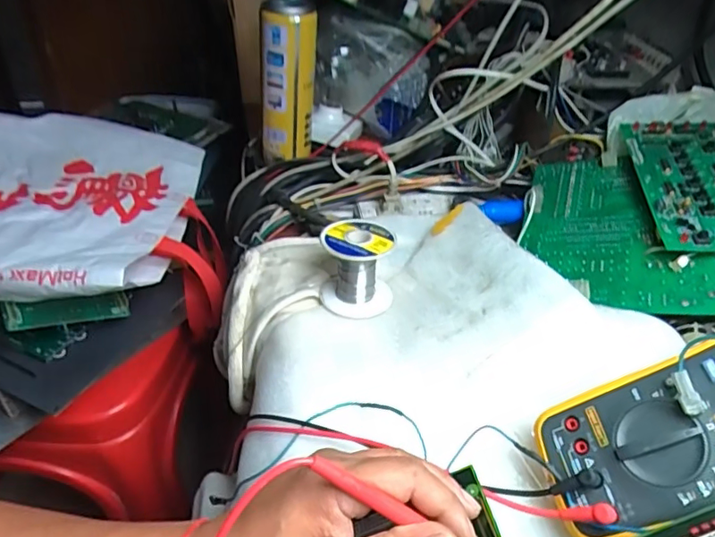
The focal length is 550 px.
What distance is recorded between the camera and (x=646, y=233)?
478 mm

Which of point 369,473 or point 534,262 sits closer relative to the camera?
point 369,473

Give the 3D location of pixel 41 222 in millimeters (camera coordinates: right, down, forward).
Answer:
(-341, -50, 588)

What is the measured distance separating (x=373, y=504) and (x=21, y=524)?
19.2cm

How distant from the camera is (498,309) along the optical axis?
42.3 centimetres

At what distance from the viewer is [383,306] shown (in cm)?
49.0

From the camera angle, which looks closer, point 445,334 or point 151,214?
point 445,334

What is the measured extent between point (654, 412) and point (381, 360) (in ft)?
0.638

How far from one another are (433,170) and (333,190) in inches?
4.90

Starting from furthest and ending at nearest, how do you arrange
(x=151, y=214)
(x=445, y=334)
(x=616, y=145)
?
(x=151, y=214) > (x=616, y=145) > (x=445, y=334)

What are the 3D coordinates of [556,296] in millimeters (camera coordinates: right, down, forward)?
(147, 21, 403)

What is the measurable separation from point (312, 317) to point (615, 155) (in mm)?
365

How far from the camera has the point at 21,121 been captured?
0.681 m

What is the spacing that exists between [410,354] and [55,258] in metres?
0.369

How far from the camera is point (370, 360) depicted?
17.10 inches

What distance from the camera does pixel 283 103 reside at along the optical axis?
0.656 metres

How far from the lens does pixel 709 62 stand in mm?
666

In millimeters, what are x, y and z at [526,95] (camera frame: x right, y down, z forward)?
(214, -219, 690)

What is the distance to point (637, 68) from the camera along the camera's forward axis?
2.187ft

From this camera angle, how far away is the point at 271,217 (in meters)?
0.610

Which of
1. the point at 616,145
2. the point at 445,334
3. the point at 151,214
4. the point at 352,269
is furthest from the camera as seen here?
the point at 151,214

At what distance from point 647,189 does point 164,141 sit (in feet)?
1.980
